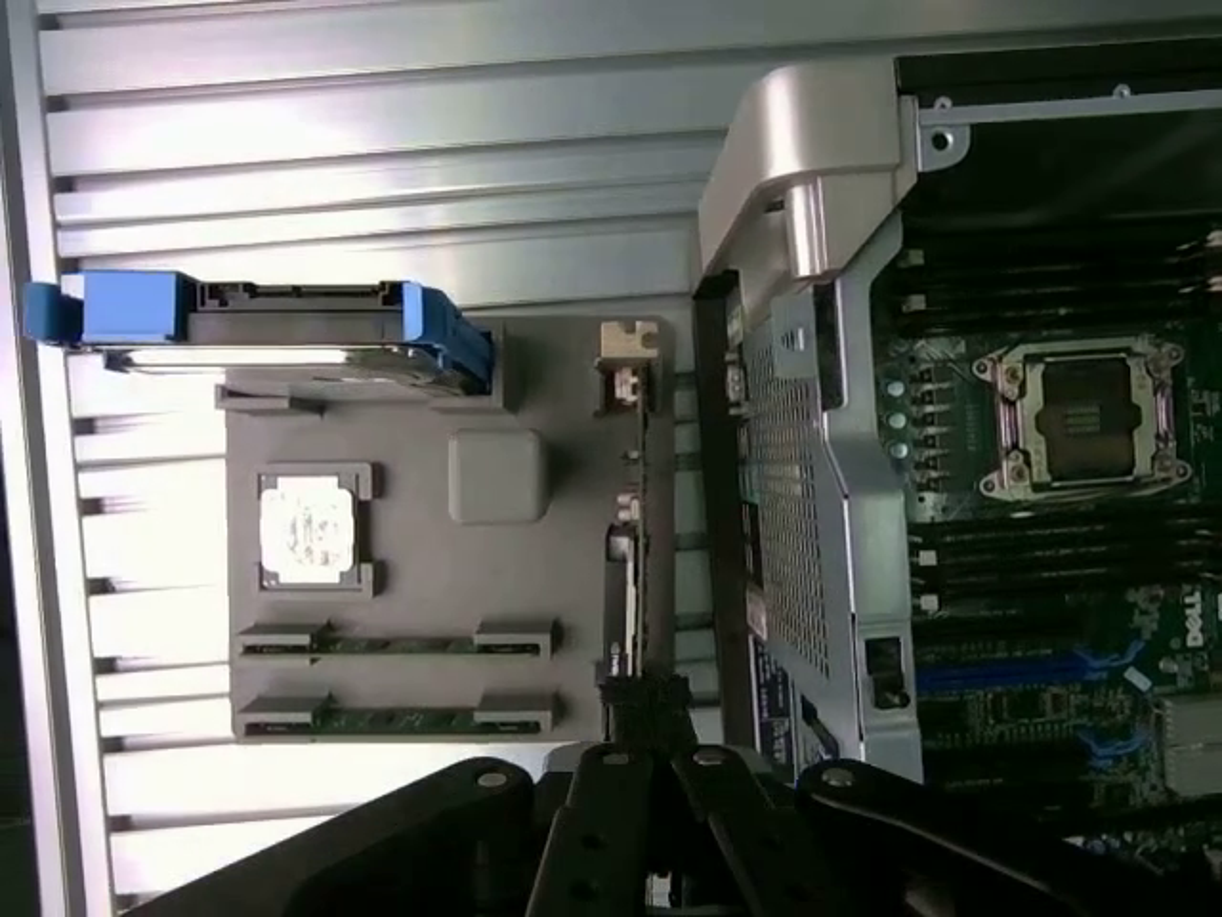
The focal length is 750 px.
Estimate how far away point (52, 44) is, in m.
0.368
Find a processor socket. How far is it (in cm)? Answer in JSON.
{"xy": [1083, 405], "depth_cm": 35.3}
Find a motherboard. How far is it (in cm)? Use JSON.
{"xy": [1051, 362], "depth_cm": 35.2}
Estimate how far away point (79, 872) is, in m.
0.373
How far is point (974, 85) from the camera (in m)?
0.204
